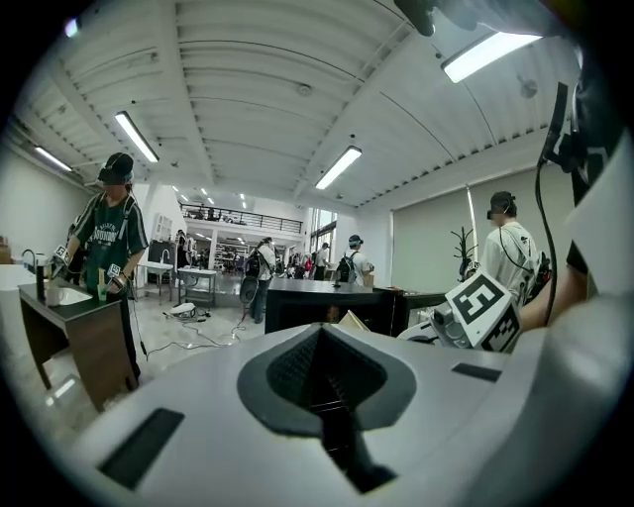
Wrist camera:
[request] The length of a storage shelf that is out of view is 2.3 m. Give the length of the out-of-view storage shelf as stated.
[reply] 2.3 m
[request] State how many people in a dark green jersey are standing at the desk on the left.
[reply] There is one person in a dark green jersey there.
[request] Find which of the point at column 191, row 157 and the point at column 302, row 299 lies farther from the camera. Answer in a sentence.
[reply] The point at column 191, row 157 is further.
[request] For this image, determine the depth of the point at column 206, row 242. (in meters) Tell me briefly.
[reply] Close to 4.18 m.
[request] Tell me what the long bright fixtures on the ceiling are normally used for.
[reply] They are normally used to light up a room.
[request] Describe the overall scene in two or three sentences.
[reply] A fisheye view shows a large, bright indoor space with a white ribbed ceiling and long strip lights. Several people are standing around, some wearing headgear and backpacks, near desks and tables. A pale device surface with a dark recess fills the foreground.
